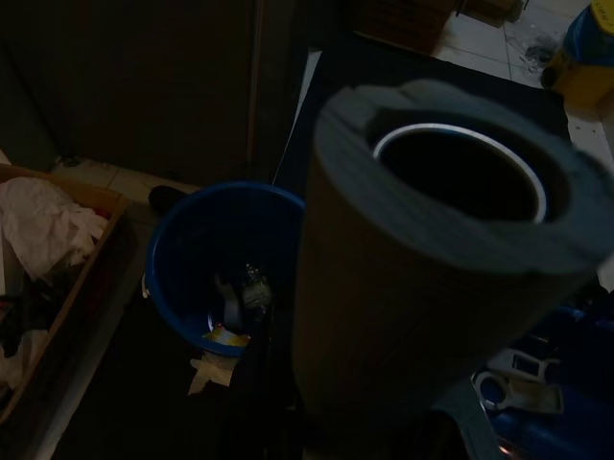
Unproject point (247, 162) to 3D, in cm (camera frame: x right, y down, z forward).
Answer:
(-12.5, -13.3, 79.4)

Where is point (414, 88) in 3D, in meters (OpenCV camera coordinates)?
(0.018, -0.023, 0.065)

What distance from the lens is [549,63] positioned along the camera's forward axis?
138.5cm

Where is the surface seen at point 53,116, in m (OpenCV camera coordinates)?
(-0.526, -0.228, 0.793)

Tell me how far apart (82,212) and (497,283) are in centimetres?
80.7

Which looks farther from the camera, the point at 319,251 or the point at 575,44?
the point at 575,44

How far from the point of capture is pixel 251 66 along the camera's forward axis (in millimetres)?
605

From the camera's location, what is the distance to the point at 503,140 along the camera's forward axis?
0.061 m

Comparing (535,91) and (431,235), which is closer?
(431,235)

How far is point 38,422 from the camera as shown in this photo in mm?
607

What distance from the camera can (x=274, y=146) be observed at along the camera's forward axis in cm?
77.1

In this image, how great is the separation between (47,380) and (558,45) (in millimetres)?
1842

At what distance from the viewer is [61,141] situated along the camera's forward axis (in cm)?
85.7

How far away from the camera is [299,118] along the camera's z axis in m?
1.076

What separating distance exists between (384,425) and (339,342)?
19 millimetres

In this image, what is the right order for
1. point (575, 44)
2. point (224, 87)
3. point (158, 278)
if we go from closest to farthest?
point (158, 278) < point (224, 87) < point (575, 44)

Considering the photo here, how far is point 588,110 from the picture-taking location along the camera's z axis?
4.379 ft

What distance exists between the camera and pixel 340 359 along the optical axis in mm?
66

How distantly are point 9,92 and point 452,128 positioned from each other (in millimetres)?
914

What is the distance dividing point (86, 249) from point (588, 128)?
4.926 feet

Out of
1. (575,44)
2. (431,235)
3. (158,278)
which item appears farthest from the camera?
(575,44)

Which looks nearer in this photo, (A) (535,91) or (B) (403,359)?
(B) (403,359)

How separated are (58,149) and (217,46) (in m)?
0.536
